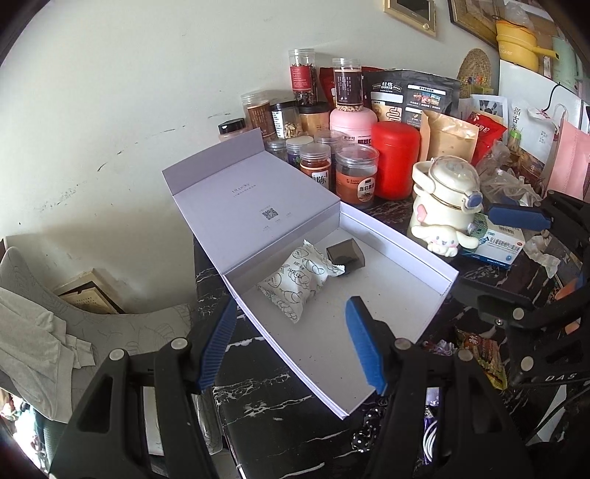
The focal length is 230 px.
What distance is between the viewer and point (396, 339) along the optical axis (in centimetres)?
7.8

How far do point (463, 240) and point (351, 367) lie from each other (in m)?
0.218

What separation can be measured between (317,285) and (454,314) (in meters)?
0.213

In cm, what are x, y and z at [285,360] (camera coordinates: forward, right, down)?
(24.2, -0.8, 14.8)

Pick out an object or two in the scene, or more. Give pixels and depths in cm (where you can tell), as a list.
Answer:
- white printed snack packet (300, 281): 27.8 cm
- small dark translucent cube (346, 253): 31.9 cm
- open lilac gift box (383, 317)

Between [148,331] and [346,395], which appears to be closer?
[346,395]

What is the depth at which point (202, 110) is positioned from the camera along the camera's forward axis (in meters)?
0.430

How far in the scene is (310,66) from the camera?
0.397m

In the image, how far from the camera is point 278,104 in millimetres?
424

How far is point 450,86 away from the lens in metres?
0.302

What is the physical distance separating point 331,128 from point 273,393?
0.505m

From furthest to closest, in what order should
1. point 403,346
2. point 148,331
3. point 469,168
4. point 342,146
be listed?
point 148,331, point 342,146, point 469,168, point 403,346

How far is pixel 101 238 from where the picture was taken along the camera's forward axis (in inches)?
19.78

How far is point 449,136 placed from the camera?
333 millimetres

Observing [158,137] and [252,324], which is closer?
[252,324]

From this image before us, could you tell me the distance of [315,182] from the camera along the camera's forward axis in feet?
1.315

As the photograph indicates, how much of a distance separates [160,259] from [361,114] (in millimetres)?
688

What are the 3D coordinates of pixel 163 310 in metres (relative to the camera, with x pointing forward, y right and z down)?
(0.648, -0.432, 0.248)
